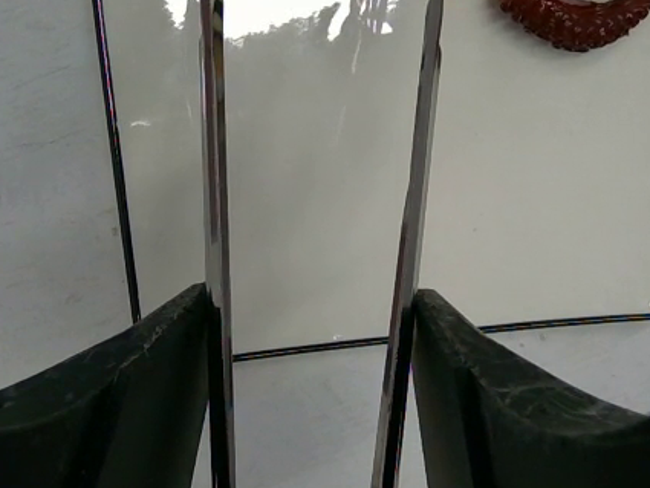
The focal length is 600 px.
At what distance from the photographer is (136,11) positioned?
0.207m

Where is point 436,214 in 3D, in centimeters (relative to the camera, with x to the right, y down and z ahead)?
(4.3, -1.1, 23.2)

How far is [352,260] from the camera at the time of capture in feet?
0.756

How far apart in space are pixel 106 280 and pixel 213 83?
87 millimetres

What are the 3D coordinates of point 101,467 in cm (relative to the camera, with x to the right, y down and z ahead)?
(-2.8, 2.8, 7.6)

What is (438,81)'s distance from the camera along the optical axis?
0.224 m

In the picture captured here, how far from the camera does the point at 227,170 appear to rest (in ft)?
0.723

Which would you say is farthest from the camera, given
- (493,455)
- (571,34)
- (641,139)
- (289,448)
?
(289,448)

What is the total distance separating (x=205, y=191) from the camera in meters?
0.220

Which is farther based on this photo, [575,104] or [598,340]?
[598,340]

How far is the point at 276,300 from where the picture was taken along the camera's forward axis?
22.8cm

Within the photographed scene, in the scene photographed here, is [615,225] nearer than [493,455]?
No

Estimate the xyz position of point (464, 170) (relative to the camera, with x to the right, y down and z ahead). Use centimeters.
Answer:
(5.4, -2.8, 23.0)

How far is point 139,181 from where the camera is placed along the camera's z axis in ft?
0.713

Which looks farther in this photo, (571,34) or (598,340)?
(598,340)

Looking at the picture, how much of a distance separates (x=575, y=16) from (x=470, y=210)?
0.079 metres

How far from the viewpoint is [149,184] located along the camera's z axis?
218mm

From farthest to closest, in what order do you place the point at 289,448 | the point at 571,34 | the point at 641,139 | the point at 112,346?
the point at 289,448
the point at 641,139
the point at 571,34
the point at 112,346

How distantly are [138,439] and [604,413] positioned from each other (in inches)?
2.56

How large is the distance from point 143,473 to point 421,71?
176 mm

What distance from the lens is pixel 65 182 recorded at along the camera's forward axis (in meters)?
0.226

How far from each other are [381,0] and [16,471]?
0.656 ft
